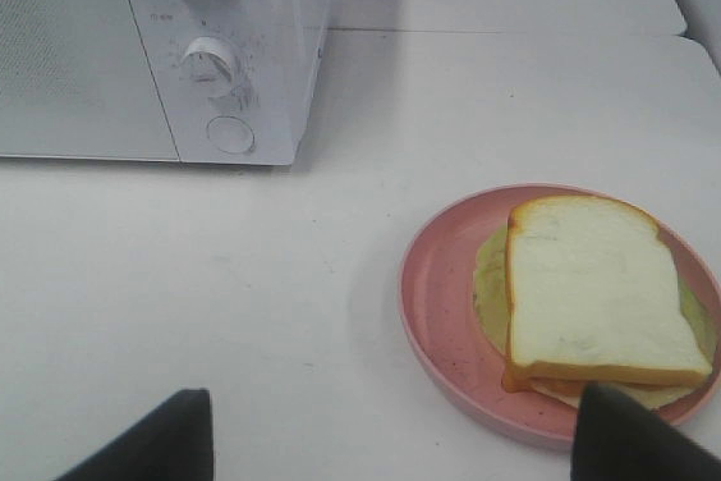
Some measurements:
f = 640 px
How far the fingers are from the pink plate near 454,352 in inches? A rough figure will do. about 12 in
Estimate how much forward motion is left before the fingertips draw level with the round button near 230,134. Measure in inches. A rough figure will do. about 16 in
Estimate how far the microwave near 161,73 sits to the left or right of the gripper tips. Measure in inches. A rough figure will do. 6 in to the left
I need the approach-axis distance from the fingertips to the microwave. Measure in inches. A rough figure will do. about 15 in
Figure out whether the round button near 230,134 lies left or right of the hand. left
